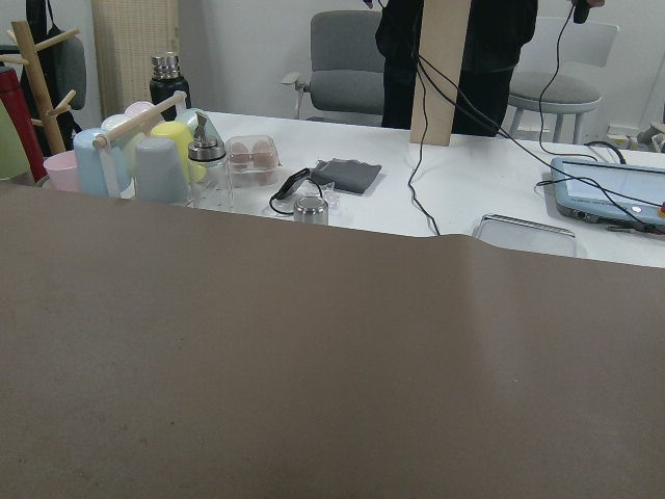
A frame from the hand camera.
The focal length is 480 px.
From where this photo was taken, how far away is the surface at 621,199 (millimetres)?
848 mm.

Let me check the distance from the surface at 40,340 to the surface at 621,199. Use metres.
That's roughly 0.893 m.

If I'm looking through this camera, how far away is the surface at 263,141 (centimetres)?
95.0 cm from the camera.

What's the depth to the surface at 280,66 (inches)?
Maybe 94.0 in.

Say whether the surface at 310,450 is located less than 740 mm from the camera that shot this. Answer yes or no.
yes

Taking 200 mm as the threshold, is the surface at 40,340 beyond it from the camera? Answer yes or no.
yes

